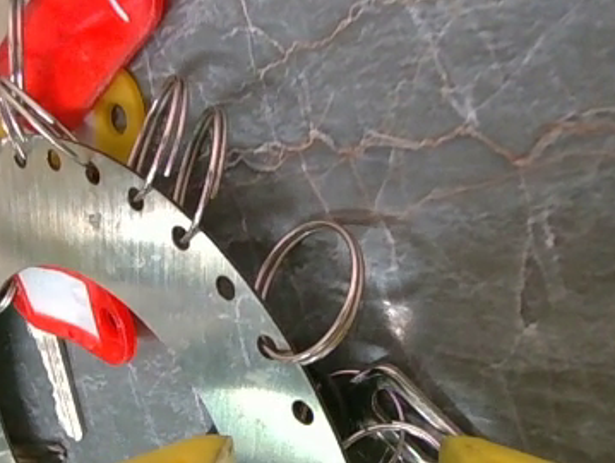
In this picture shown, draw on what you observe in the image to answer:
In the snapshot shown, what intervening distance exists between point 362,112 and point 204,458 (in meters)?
0.052

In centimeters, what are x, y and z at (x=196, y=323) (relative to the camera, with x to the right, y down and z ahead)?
(-1.9, 1.5, 11.4)

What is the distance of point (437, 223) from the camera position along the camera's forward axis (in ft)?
0.316

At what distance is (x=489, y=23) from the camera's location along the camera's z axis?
0.278ft

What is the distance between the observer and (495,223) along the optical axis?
0.298ft

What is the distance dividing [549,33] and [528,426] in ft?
0.178

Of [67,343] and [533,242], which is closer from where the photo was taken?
[533,242]

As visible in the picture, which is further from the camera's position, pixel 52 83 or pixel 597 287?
pixel 52 83

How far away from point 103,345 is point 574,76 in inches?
4.13

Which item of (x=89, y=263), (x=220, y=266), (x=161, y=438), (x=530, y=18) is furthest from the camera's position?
(x=161, y=438)

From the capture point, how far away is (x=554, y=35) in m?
0.080

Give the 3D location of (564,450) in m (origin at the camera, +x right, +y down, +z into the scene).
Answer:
(0.036, 0.031, 0.093)

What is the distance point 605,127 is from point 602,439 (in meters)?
0.042

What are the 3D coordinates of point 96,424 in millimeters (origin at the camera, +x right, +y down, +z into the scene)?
(-50, 46, 164)

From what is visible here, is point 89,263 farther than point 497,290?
Yes

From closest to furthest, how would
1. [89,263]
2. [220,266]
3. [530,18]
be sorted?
[530,18] → [220,266] → [89,263]

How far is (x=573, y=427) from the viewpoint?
0.299 ft

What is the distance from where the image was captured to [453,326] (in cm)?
9.9

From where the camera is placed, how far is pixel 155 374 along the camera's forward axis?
145 millimetres

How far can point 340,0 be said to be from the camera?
0.097m

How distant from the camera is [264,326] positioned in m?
0.104

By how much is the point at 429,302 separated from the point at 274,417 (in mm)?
31
